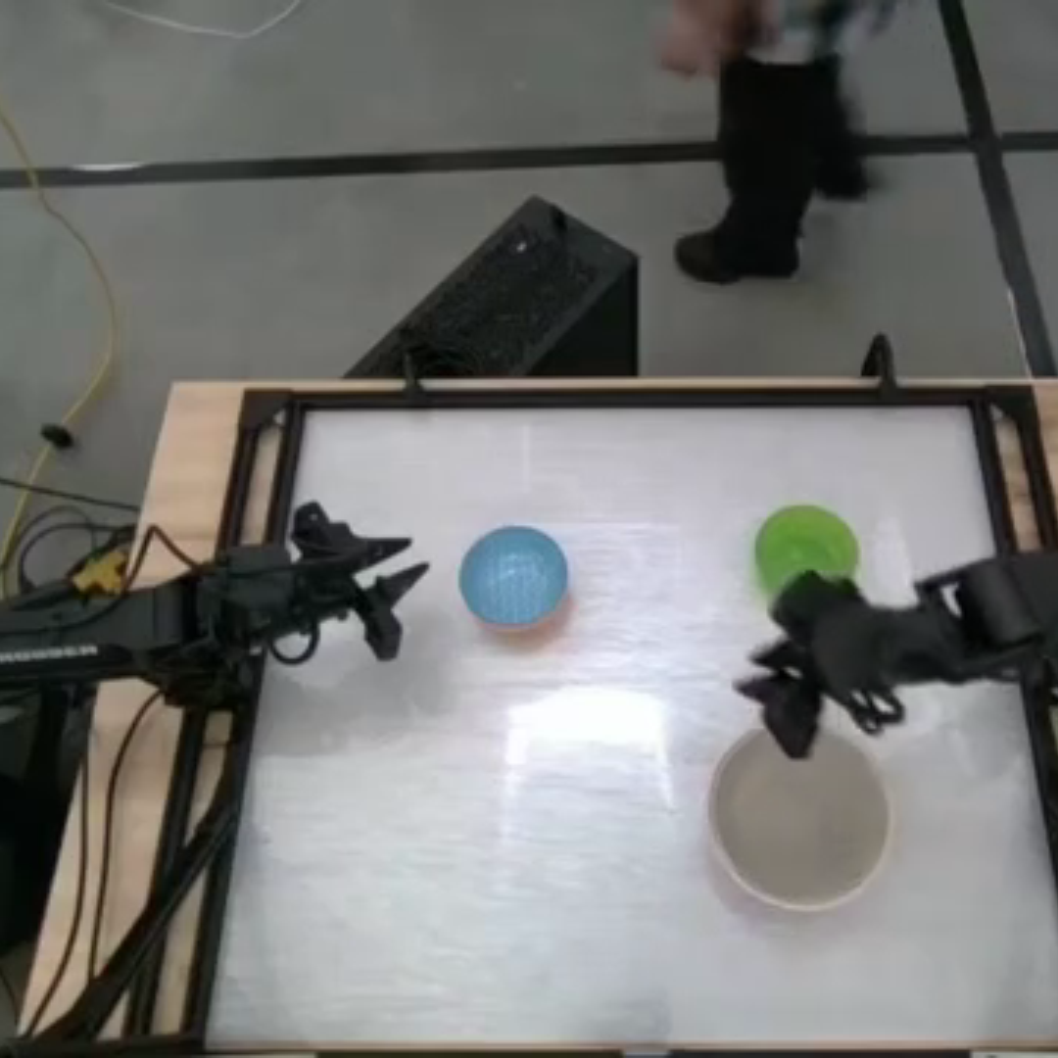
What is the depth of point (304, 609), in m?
0.912
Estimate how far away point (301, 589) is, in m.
0.914
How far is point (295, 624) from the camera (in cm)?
91.4
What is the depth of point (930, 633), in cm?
67.2
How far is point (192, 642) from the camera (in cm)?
84.8
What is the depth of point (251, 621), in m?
0.856
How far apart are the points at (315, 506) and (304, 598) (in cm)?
11.5
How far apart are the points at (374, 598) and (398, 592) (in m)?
0.049
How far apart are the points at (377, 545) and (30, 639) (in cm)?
32.2
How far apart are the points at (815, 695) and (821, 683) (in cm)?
1.2
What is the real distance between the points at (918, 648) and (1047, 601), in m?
0.098
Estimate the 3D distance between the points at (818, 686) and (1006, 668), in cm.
15.9
